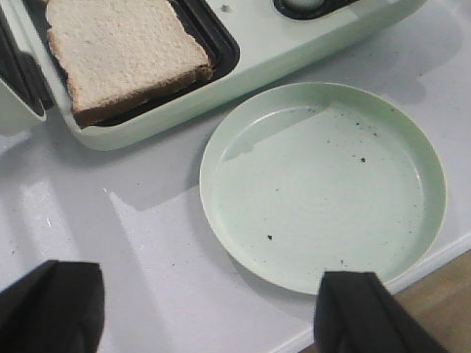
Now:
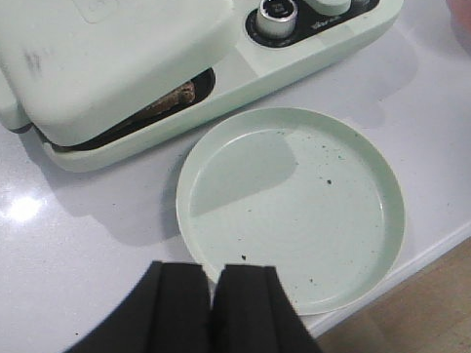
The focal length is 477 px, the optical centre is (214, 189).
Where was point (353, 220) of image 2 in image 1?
[389, 200]
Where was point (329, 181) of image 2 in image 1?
[362, 159]
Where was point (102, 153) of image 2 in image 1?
[124, 129]
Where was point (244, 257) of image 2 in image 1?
[270, 237]
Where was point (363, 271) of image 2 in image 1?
[399, 253]
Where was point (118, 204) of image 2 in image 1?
[142, 184]
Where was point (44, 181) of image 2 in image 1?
[70, 162]
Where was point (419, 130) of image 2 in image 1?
[464, 105]
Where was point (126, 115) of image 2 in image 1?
[145, 88]
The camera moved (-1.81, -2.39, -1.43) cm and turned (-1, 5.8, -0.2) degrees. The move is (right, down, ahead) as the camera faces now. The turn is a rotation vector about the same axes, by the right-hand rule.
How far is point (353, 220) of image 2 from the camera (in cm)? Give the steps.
Same point in image 1: (389, 200)
Lens distortion: small
Corrected for the turn = (389, 200) rotated by (1, -5.8, 0.2) degrees = (336, 192)
Parallax in y = 192 - 220 = -28 px
Pixels from centre = 192 - 189 = 3 px
Depth = (focal length * move down - pixels from centre * move ahead) / parallax = (477 * (-2.39) - 3 * (-1.43)) / (-28) = (-1140.03 - (-4.29)) / (-28) = -1135.74 / (-28) = 40.6 cm
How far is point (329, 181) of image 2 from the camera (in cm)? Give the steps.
Same point in image 1: (362, 159)
Lens distortion: small
Corrected for the turn = (362, 159) rotated by (1, -5.8, 0.2) degrees = (311, 152)
Parallax in y = 152 - 181 = -29 px
Pixels from centre = 152 - 189 = -37 px
Depth = (focal length * move down - pixels from centre * move ahead) / parallax = (477 * (-2.39) - (-37) * (-1.43)) / (-29) = (-1140.03 - 52.91) / (-29) = -1192.94 / (-29) = 41.1 cm
